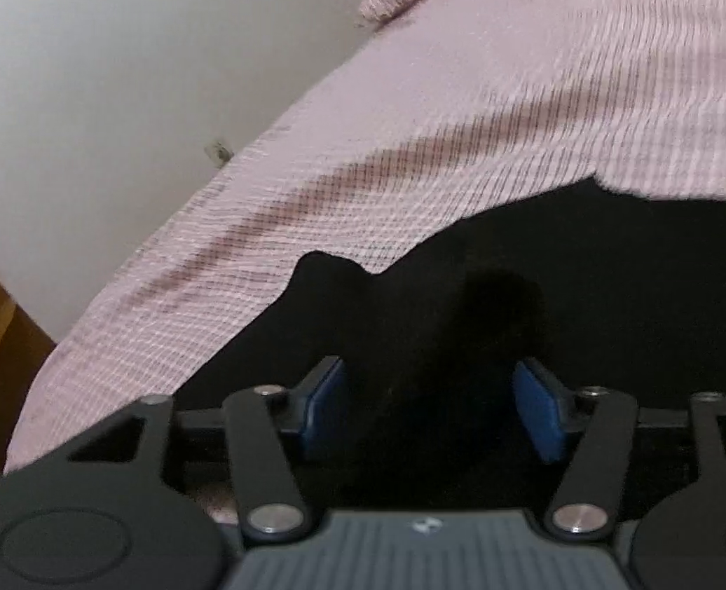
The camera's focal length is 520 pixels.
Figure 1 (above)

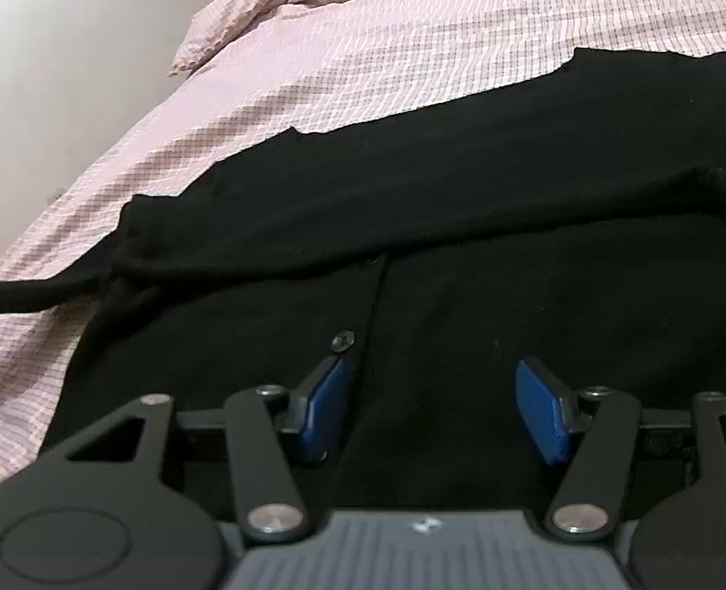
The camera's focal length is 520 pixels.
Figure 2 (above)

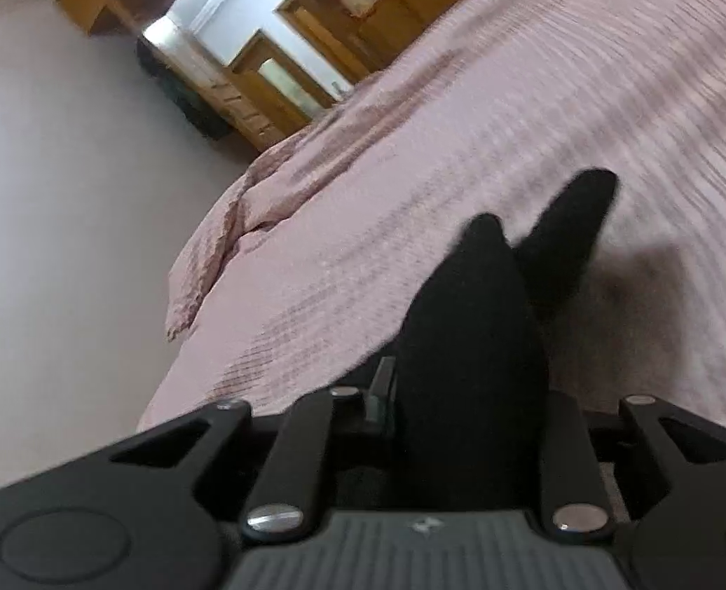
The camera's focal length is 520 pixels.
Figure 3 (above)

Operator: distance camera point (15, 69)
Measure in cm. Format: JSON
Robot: {"estimate_cm": 217.8}
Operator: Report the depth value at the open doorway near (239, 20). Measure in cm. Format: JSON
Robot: {"estimate_cm": 339.8}
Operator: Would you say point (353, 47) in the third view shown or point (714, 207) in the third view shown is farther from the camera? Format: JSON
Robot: {"estimate": "point (353, 47) in the third view shown"}
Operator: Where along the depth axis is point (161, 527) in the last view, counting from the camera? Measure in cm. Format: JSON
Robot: {"estimate_cm": 5.6}
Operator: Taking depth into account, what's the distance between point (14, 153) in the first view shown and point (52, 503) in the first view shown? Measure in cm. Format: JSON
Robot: {"estimate_cm": 163.0}
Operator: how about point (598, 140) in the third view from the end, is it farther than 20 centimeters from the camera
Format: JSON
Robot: {"estimate": true}
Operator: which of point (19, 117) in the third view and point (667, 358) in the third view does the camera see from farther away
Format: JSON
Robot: {"estimate": "point (19, 117) in the third view"}
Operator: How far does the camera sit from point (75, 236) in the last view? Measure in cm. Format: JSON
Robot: {"estimate_cm": 212.2}
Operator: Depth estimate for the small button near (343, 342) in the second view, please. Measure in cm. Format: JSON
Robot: {"estimate_cm": 24.4}
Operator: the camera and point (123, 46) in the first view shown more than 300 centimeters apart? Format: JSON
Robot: {"estimate": false}
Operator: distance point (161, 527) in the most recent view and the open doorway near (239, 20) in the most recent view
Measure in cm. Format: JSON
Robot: {"estimate_cm": 402.2}
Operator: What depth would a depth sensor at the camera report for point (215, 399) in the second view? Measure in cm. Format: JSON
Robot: {"estimate_cm": 25.8}
